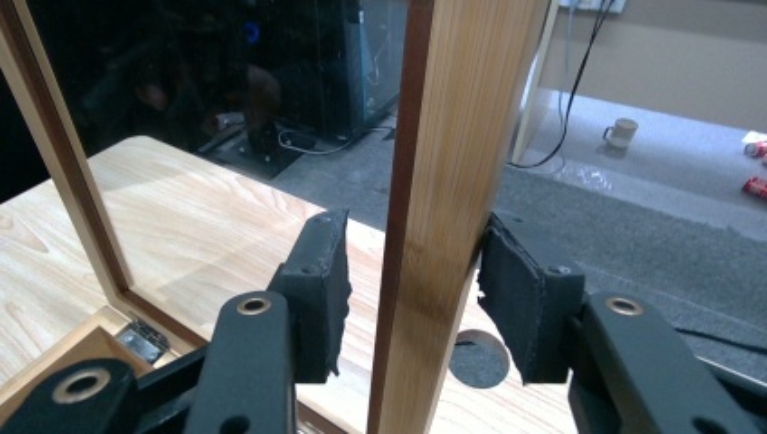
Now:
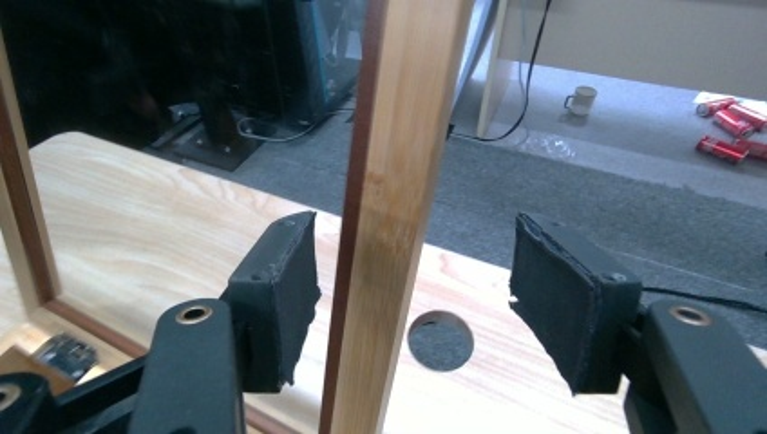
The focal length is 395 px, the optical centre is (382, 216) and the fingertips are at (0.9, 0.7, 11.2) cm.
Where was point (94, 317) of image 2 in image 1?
[163, 309]
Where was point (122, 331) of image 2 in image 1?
[186, 324]
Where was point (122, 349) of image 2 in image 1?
[187, 340]
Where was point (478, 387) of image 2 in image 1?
[512, 407]
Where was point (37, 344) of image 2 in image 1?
[117, 328]
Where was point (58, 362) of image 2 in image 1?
[135, 345]
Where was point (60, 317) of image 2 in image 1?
[135, 308]
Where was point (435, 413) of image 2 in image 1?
[471, 428]
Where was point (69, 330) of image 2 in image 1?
[143, 319]
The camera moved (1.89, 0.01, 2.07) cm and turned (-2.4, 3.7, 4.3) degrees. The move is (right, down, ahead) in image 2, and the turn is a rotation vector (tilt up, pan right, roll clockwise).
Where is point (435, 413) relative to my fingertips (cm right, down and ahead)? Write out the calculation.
Match in image 1: (471, 428)
Lens distortion: small
Corrected for the turn = (471, 428) rotated by (2.4, -3.7, -4.3) degrees = (457, 398)
Disparity in x = 457 - 435 = 22 px
Pixels from centre = 457 - 382 = 75 px
Depth = (focal length × move right - pixels from centre × move ahead) / disparity = (395 × 1.89 - 75 × 2.07) / 22 = (746.55 - 155.25) / 22 = 591.3 / 22 = 26.9 cm
Right of the camera = (x - centre x) × depth / focal length = (435 - 382) × 26.9 / 395 = 3.6 cm
Down from the camera = (y - centre y) × depth / focal length = (413 - 216) × 26.9 / 395 = 13.4 cm
Offset = (right, down, depth) - fingertips = (3.6, 13.4, 26.9) - (0.9, 0.7, 11.2) = (2.7, 12.7, 15.7) cm
Between the fingers? no
